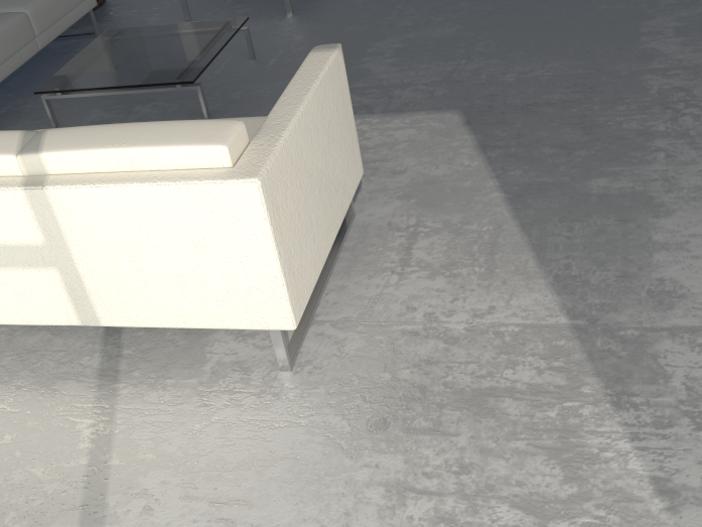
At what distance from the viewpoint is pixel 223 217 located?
2083 millimetres

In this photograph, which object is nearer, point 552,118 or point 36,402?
point 36,402

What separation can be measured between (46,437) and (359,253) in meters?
1.06

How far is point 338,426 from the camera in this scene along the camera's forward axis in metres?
2.16

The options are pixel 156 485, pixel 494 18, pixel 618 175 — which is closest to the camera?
pixel 156 485

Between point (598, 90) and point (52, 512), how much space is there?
8.07 feet

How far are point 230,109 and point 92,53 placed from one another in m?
0.83

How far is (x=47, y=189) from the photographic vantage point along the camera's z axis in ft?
7.08

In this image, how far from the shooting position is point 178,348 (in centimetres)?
252

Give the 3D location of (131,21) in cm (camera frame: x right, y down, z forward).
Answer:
(-127, -140, 516)

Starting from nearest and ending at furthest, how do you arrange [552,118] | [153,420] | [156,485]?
[156,485] → [153,420] → [552,118]

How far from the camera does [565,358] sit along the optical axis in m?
2.23

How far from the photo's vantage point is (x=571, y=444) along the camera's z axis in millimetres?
1991

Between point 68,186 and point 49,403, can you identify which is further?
point 49,403

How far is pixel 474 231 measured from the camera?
276cm

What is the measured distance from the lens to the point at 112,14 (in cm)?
534

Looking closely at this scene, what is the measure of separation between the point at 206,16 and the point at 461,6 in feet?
4.81

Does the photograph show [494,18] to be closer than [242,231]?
No

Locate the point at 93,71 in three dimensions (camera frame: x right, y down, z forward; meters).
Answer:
(-1.16, -0.86, 4.00)

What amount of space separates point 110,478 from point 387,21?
2969 mm

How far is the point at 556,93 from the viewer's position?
11.4 ft

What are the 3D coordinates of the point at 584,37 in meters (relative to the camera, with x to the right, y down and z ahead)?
(1.00, -0.96, 3.86)

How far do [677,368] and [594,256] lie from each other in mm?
506
